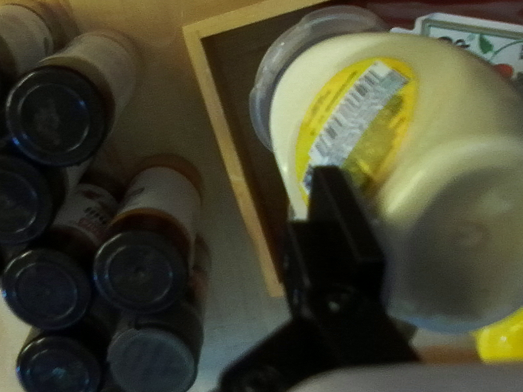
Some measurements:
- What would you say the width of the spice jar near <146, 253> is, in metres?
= 0.039
